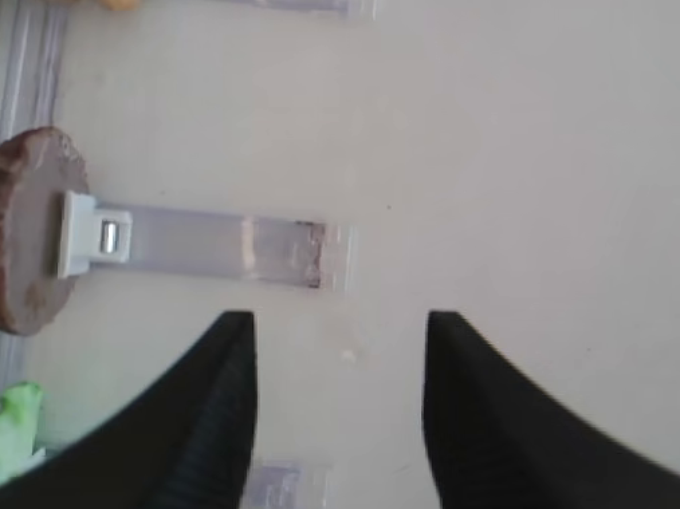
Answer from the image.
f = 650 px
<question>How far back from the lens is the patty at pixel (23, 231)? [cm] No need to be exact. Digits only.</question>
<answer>27</answer>
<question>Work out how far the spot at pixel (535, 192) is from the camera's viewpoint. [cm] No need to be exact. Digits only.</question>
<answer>36</answer>
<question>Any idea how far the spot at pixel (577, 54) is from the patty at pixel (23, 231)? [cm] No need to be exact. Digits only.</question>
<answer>29</answer>
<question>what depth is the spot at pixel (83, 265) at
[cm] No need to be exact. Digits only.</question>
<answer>32</answer>
